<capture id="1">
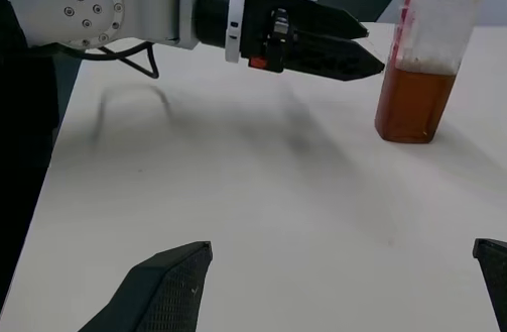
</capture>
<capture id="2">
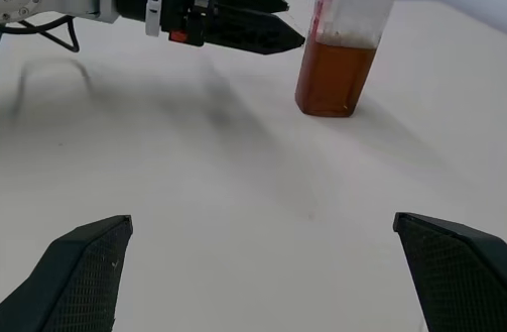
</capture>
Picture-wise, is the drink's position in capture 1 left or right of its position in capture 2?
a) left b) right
b) right
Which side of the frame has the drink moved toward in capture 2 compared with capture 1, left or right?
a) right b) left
b) left
